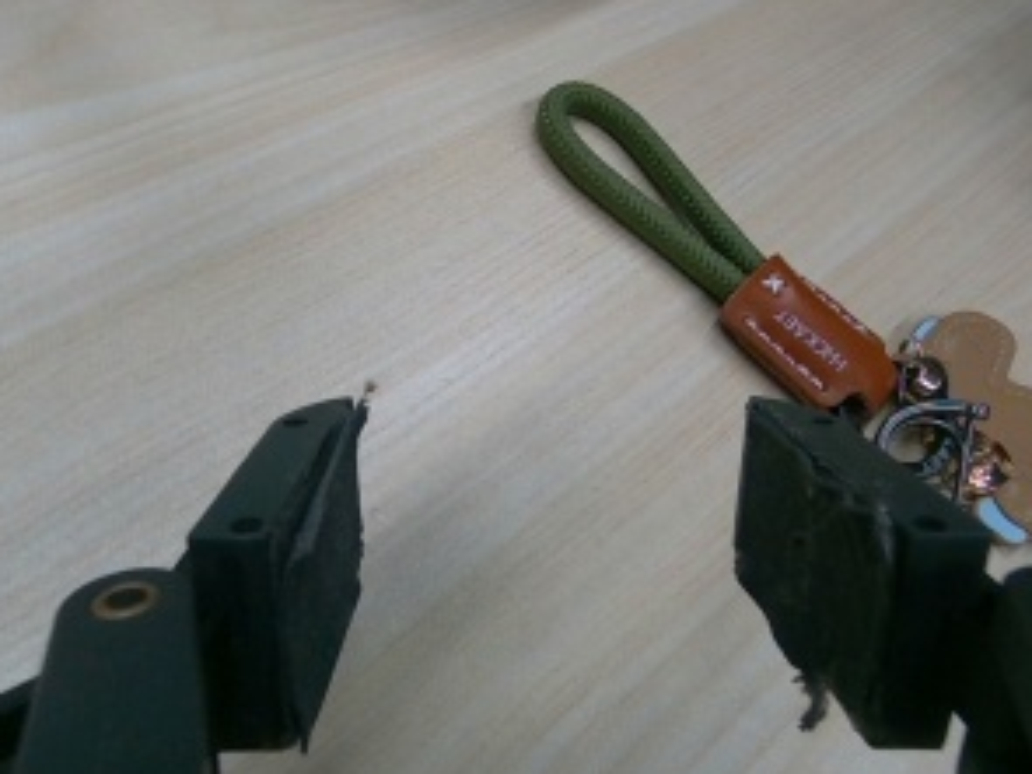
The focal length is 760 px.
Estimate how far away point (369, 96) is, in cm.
18.3
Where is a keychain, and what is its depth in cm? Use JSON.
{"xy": [988, 429], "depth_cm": 17.3}
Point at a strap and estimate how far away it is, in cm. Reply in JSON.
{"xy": [687, 229], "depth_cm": 18.7}
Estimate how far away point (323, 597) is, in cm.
7.9
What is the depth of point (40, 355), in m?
0.135
